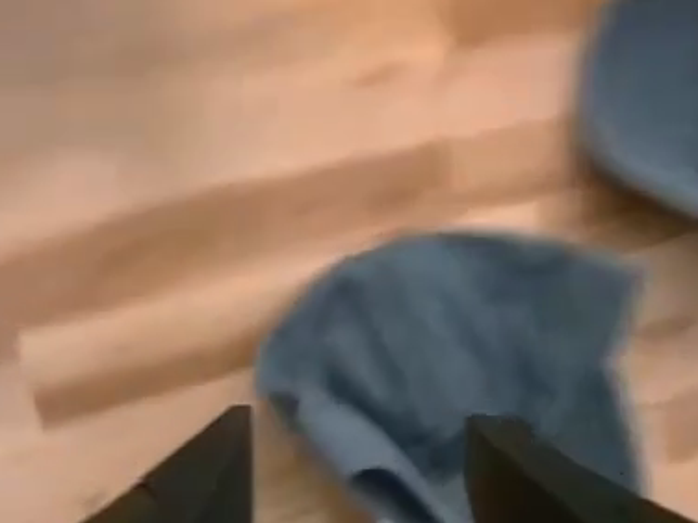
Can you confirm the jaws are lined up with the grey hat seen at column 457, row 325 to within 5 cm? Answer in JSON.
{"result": false}
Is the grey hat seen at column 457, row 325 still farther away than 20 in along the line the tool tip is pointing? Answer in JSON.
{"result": false}
